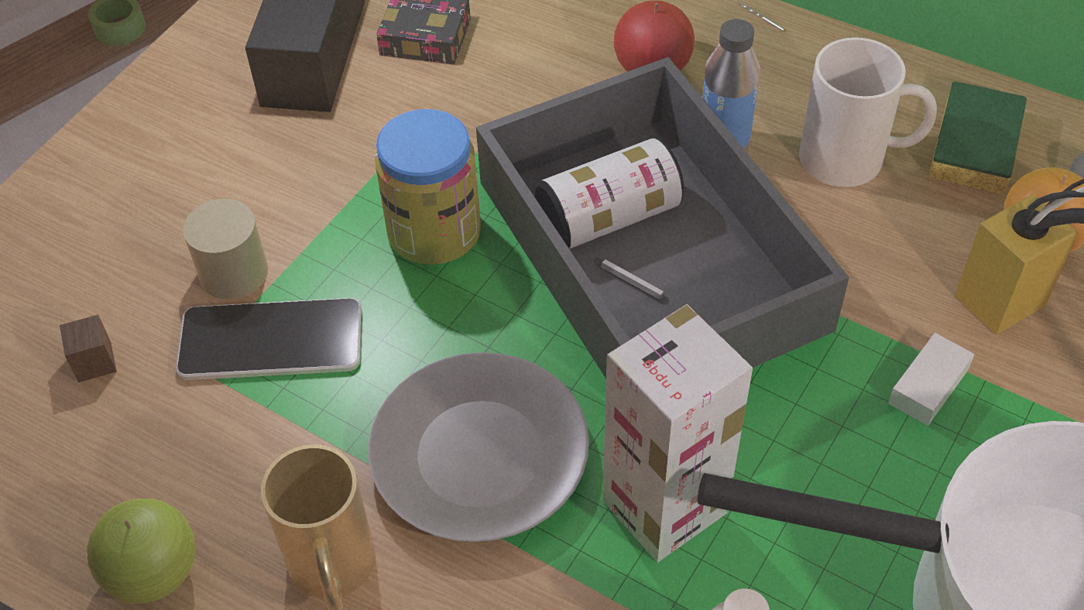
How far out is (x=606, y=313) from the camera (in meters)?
1.107

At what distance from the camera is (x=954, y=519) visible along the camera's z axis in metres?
1.051

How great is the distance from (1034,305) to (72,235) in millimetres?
868

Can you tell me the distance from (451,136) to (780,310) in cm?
31.4

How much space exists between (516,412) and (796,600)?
272 mm

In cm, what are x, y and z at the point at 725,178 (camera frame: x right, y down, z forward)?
(16.8, -11.6, 125.2)

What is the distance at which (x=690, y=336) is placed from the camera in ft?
3.065

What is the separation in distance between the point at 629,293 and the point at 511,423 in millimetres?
170

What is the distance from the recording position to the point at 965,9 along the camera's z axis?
141.3 centimetres

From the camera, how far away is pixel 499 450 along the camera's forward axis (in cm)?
111.3

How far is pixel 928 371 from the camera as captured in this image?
112.8 centimetres

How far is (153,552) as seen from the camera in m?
0.995

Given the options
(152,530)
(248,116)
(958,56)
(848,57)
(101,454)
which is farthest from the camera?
(958,56)

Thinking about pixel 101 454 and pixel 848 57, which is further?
pixel 848 57

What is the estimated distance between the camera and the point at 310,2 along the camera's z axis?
134.2 cm

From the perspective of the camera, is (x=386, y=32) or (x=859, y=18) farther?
(x=859, y=18)

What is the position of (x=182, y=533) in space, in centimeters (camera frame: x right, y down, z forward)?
(-26.7, 17.0, 101.6)
